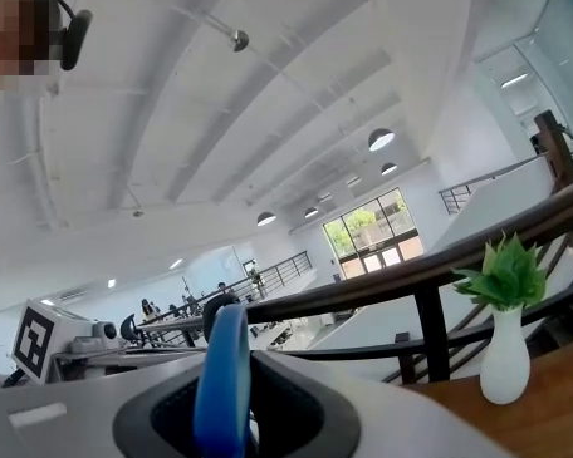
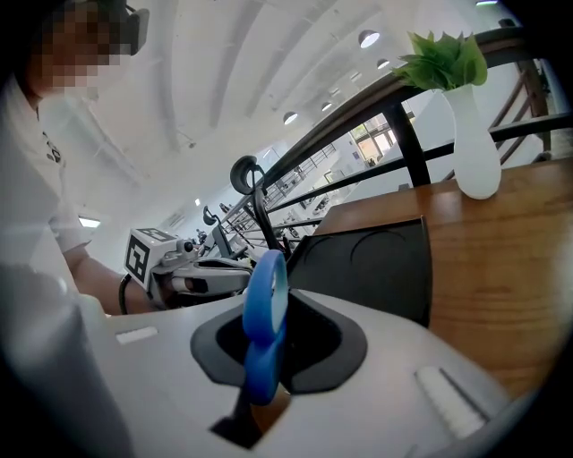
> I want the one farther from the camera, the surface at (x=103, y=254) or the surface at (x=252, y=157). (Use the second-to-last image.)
surface at (x=252, y=157)
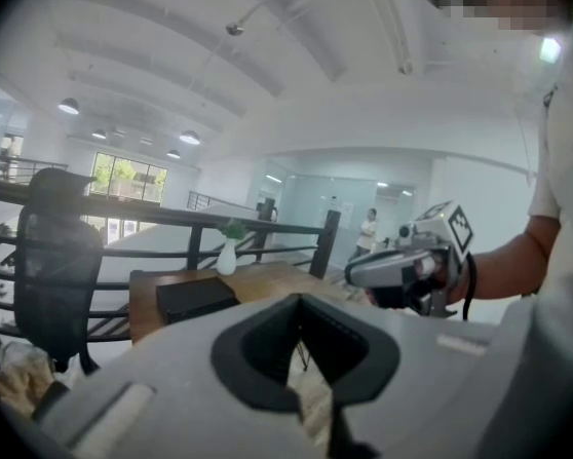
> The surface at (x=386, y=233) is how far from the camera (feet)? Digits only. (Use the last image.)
11.8
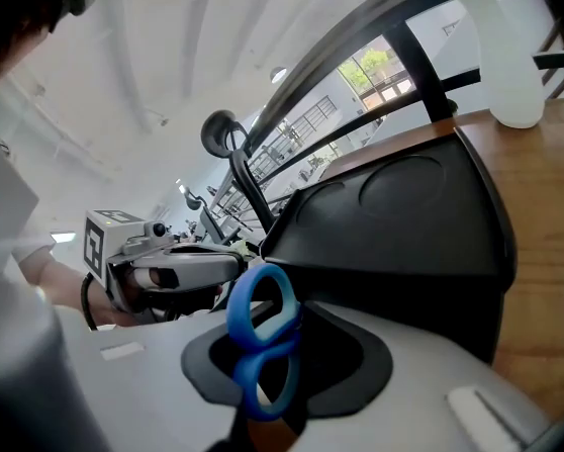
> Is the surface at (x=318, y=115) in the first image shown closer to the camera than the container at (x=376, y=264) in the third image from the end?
No
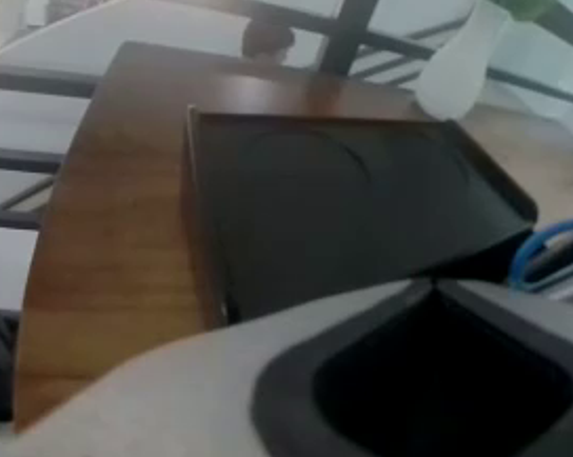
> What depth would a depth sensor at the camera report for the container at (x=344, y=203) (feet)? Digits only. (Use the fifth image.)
0.7
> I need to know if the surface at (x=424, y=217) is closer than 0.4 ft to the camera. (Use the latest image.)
No
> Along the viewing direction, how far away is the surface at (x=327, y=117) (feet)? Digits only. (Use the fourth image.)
17.7
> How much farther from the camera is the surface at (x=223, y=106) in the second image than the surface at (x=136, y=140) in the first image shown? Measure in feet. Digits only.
2.5
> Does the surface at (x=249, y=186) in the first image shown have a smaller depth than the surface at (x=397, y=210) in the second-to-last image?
No
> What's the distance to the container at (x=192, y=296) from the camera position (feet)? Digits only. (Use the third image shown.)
1.5
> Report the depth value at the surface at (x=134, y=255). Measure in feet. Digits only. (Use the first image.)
11.3
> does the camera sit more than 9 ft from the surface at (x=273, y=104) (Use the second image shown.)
Yes
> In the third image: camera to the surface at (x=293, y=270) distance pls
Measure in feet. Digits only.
3.7
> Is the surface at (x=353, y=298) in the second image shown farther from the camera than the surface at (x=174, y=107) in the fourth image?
No
